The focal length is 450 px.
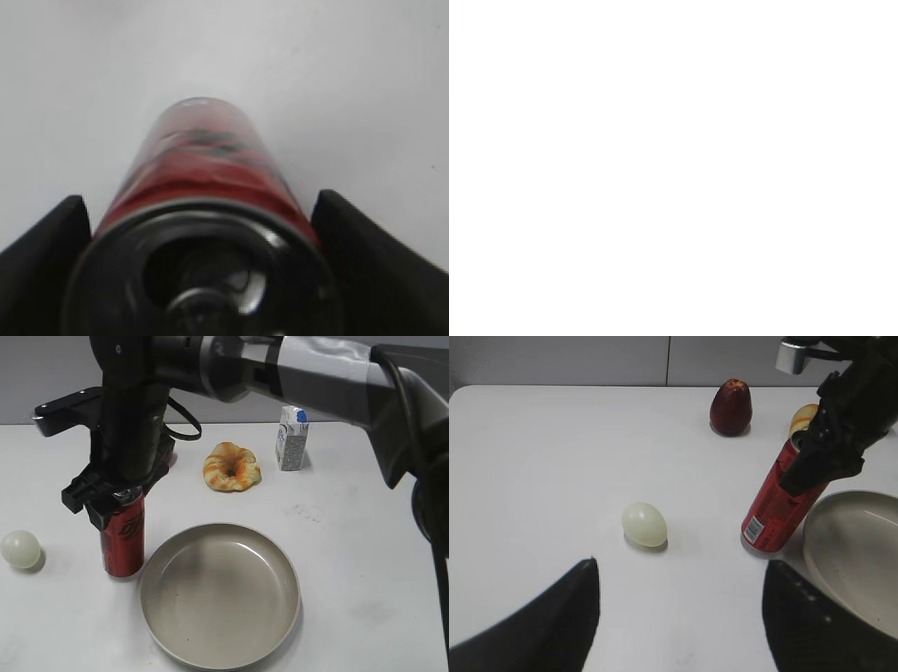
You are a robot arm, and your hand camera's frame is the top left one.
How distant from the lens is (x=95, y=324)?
0.084m

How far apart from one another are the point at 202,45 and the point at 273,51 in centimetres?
3.5

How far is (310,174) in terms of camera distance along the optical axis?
0.752 ft

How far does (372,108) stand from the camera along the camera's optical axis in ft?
0.724

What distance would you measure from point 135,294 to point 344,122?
166mm

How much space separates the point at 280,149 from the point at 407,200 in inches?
2.59

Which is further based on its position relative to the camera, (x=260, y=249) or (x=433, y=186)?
(x=433, y=186)

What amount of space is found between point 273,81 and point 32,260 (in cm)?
16.2

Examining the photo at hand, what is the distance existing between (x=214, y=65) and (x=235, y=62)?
1.1 centimetres

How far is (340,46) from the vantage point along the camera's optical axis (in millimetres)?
216

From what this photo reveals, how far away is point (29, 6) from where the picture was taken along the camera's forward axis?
222 mm

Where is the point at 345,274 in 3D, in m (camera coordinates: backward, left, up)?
(-0.099, -0.026, -0.023)

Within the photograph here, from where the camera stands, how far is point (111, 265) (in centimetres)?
8.2

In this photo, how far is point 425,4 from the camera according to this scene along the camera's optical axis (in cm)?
20.9

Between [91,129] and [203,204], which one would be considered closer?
[203,204]

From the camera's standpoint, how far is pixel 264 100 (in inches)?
8.83

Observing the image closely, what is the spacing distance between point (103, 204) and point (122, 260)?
0.537 ft

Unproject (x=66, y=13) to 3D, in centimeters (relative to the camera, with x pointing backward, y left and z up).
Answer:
(-22.2, 8.1, 7.9)

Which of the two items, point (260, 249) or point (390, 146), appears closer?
point (260, 249)

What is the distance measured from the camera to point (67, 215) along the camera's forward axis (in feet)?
0.335

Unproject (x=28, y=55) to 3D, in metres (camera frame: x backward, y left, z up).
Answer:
(-0.227, 0.102, 0.058)
